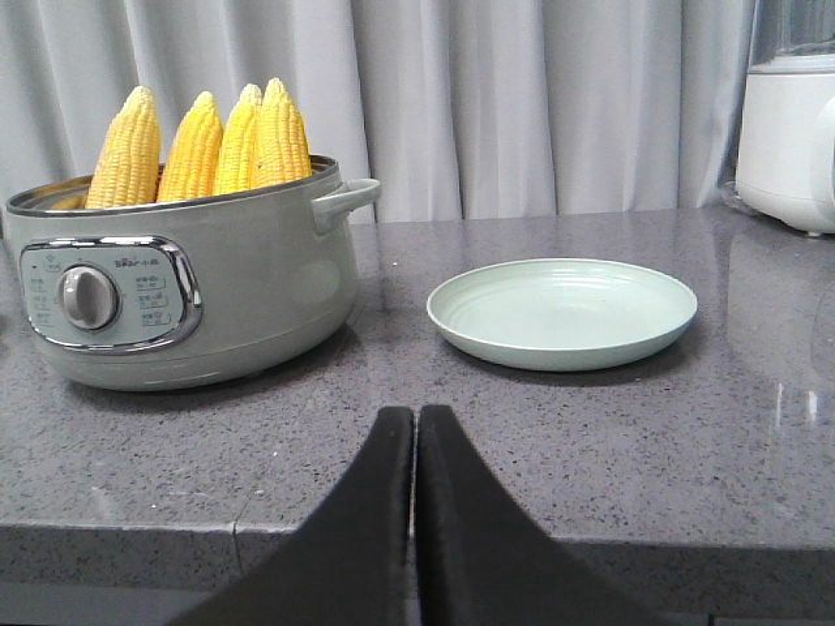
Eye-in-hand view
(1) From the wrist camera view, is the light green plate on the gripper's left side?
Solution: no
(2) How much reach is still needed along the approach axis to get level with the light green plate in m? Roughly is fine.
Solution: Approx. 0.38 m.
